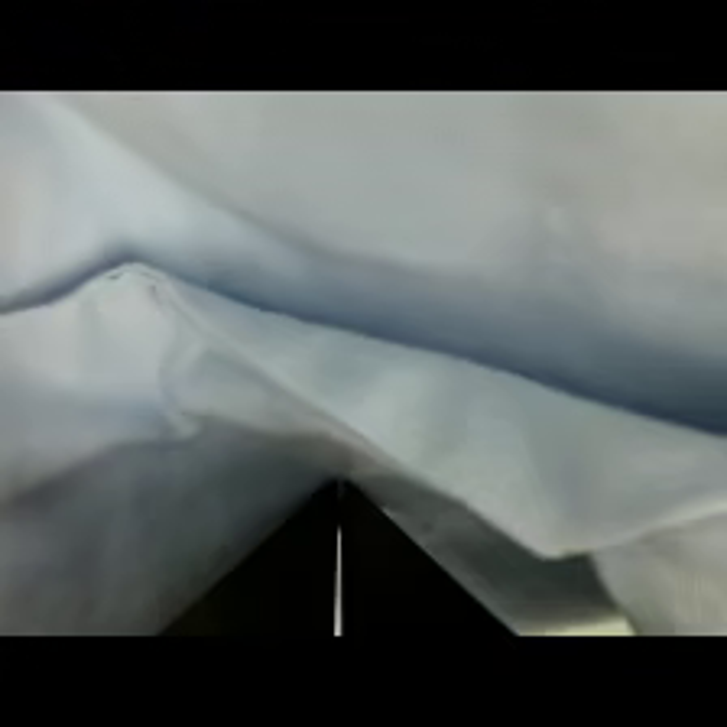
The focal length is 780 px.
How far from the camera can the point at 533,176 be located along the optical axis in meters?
0.145

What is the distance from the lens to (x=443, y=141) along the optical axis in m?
0.143

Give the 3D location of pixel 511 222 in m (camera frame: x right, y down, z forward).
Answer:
(0.032, -0.029, 0.146)

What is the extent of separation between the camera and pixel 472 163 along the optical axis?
0.470 ft

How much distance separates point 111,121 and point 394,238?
0.054m

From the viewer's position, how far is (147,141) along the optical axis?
13.6cm

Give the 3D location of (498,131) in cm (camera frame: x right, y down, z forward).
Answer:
(2.9, -4.5, 14.3)

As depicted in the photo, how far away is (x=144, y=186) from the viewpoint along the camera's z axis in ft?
0.453

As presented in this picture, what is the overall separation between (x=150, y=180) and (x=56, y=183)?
0.62 inches

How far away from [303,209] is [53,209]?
4.3 cm

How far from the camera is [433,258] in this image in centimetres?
14.6

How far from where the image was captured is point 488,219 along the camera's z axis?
0.477 feet

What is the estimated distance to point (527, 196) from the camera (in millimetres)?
146

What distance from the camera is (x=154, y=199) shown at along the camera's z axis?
139 millimetres

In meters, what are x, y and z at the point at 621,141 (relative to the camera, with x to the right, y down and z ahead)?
(0.052, -0.043, 0.143)

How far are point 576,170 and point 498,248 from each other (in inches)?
0.79

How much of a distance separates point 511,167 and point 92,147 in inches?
2.95
